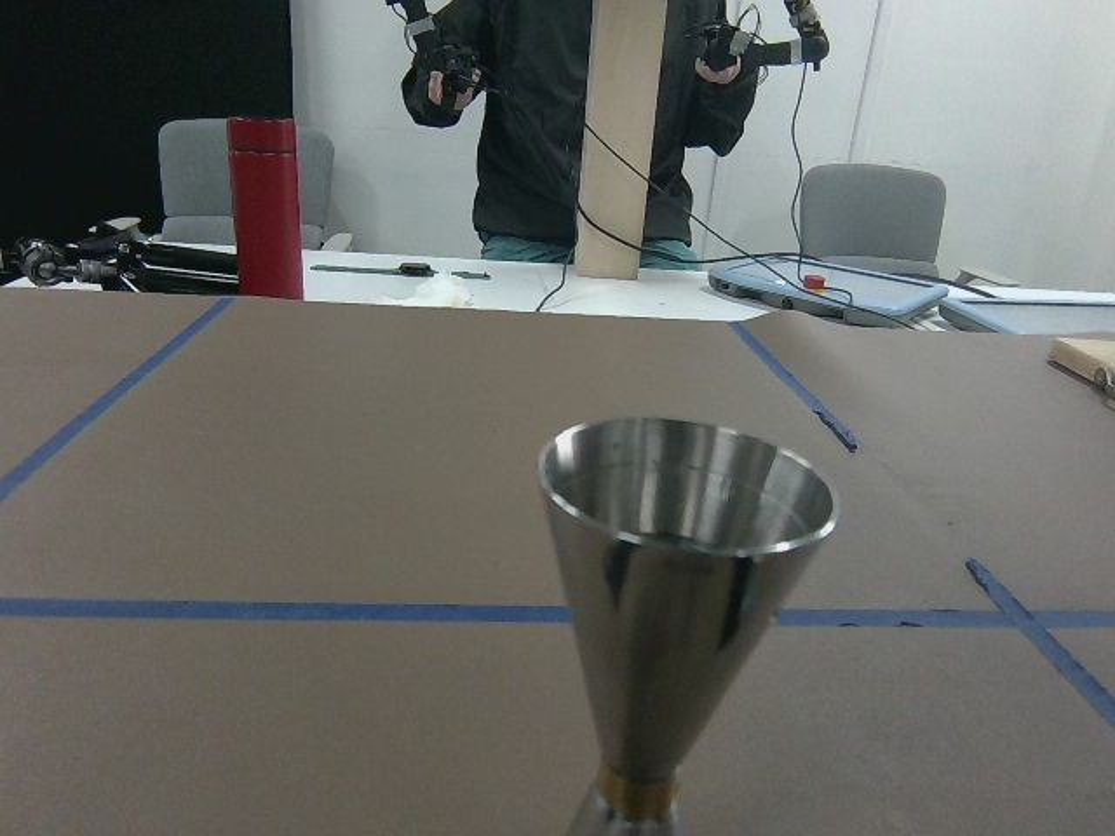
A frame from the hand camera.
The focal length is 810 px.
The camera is 0.179 meters above the tabletop.
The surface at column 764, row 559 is 0.119 meters above the tabletop.
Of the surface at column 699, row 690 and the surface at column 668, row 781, the surface at column 699, row 690 is higher.
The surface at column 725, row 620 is 0.106 meters above the tabletop.
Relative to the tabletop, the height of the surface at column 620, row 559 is 0.116 meters.
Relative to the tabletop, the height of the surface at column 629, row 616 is 0.105 meters.
